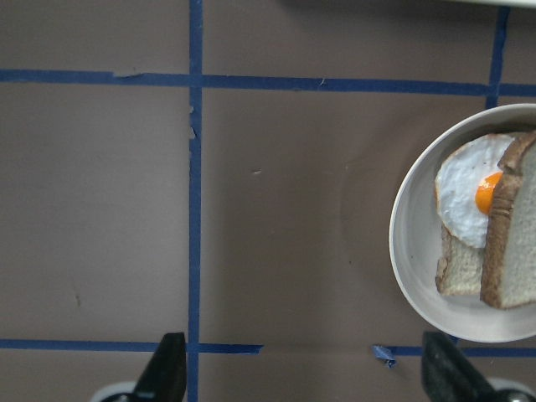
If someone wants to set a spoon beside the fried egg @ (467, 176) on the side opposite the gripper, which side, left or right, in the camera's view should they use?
right
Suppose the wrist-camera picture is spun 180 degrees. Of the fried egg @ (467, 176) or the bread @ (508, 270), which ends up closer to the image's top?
the bread
